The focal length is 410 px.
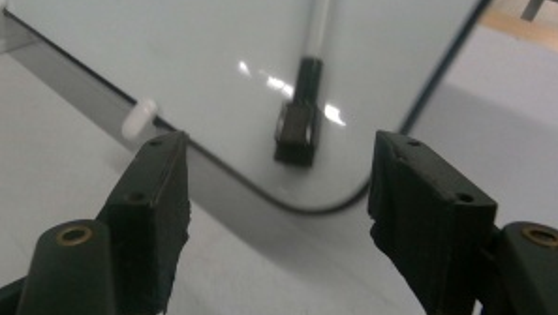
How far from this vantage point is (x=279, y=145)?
0.170 meters

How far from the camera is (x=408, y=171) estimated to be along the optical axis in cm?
8.6

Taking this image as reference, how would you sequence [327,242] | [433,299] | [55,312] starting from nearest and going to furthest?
[55,312]
[433,299]
[327,242]

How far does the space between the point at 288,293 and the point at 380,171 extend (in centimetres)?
9.9

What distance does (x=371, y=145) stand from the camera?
0.539ft

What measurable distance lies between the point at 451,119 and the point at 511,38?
144 millimetres

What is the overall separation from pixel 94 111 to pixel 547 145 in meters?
0.282

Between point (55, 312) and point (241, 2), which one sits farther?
point (241, 2)

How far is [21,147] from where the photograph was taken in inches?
8.67

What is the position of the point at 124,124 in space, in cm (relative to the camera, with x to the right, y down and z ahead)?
(-7.7, -1.6, 19.8)

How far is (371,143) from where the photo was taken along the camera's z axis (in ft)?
0.540

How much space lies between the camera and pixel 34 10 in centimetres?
25.4

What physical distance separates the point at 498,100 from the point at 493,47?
0.077 m

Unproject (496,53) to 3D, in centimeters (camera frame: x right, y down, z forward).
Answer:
(17.5, -8.5, 34.2)

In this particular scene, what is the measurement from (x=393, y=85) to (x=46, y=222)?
0.560ft

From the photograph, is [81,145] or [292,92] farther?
[81,145]

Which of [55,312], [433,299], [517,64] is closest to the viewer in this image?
[55,312]

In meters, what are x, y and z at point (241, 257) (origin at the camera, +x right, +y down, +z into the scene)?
(-0.018, 0.046, 0.188)

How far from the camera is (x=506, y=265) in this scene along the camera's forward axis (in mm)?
69

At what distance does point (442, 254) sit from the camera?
77 millimetres

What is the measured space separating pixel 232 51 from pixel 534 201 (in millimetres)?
179

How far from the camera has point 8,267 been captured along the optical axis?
0.172 meters

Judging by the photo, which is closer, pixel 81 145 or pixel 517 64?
pixel 81 145
